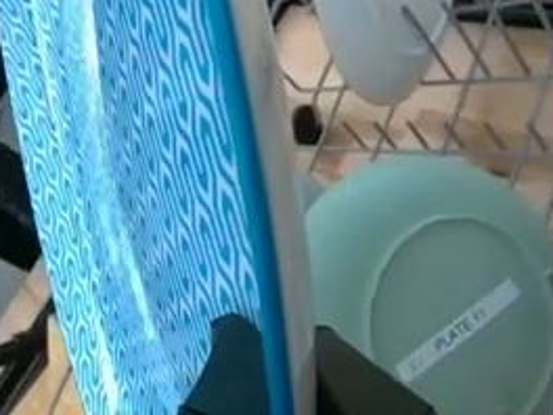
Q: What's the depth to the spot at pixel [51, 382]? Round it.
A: 30 inches
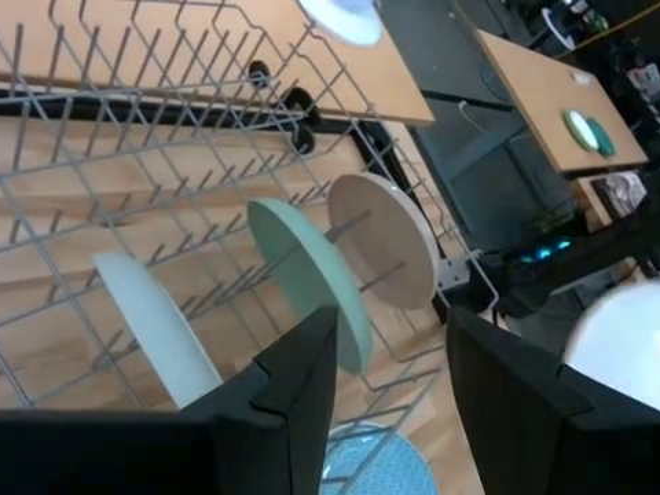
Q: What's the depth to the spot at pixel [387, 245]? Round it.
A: 21 inches
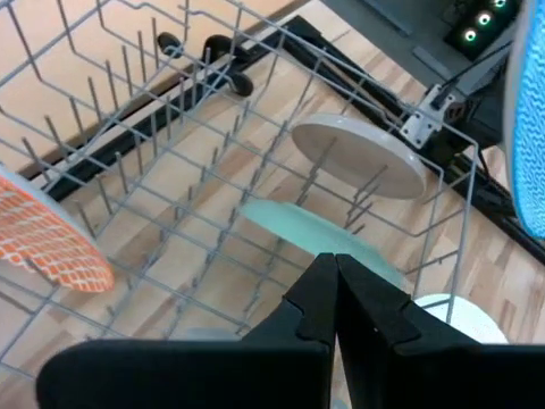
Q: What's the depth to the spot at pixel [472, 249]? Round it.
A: 24 inches
